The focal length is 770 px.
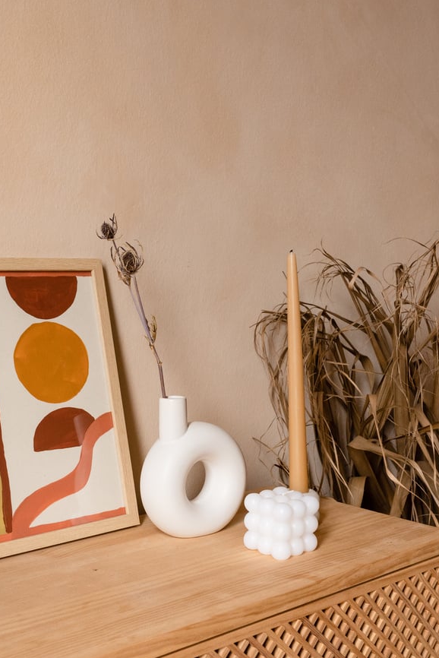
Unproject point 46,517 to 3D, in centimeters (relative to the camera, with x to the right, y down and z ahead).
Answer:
(-26, 29, 116)

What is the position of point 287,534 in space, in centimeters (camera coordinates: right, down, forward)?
(10, 30, 112)

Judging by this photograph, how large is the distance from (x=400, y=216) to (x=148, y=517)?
0.98 m

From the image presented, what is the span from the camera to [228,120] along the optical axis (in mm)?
1485

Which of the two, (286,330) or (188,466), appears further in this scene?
(286,330)

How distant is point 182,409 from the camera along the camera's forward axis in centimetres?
118

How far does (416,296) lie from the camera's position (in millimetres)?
1861

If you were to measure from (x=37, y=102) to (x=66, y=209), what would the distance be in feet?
0.57

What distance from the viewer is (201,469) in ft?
4.67

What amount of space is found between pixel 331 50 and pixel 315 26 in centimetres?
6

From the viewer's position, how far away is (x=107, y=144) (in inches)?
51.7

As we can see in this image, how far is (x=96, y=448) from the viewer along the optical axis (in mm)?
1242

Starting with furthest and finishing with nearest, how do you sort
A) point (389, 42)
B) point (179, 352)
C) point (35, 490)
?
point (389, 42) > point (179, 352) > point (35, 490)

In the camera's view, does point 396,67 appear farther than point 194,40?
Yes

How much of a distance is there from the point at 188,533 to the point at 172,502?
72 mm

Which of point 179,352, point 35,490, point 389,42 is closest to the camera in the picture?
point 35,490

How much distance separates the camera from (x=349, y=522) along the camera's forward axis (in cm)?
131

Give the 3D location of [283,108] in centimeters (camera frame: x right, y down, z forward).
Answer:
(13, -45, 158)

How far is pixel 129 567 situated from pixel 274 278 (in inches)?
27.7

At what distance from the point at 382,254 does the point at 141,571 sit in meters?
1.02

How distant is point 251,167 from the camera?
1523 mm

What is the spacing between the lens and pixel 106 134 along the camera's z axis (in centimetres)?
131

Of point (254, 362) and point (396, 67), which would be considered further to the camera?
point (396, 67)
